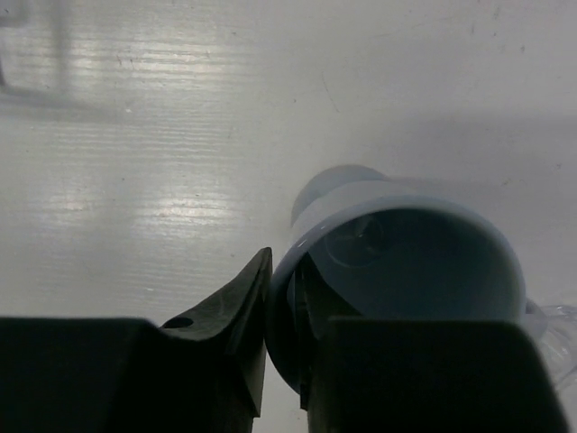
**Question:** Find the depth of pixel column 529, row 406. Reply in plain English.
**Answer:** 2.9 cm from the camera.

**Question:** Depth order question: does pixel column 393, row 313 come after pixel column 544, row 230 going away from the camera? Return a boolean.
**Answer:** false

**Question:** Give me the depth of pixel column 132, row 71. Reply in plain English.
**Answer:** Somewhere near 18.2 cm.

**Question:** Where along the depth axis is pixel column 514, row 231, counting from the camera? Reply in plain English.
**Answer:** Looks like 20.8 cm.

**Question:** Taking depth into account, what's the distance between pixel column 109, row 84 and pixel column 132, row 71? Reply in plain English.
**Answer:** Approximately 1.4 cm.

**Question:** Work out how far pixel column 529, row 406 is from pixel column 393, row 313. Reply in plain English.
**Answer:** Straight line: 14.8 cm.

**Question:** Distance of pixel column 109, row 84 from the lens? Reply in plain English.
**Answer:** I'd estimate 18.4 cm.

**Question:** Along the viewing direction, how far away is pixel column 124, row 64? Reply in plain English.
**Answer:** Roughly 18.1 cm.

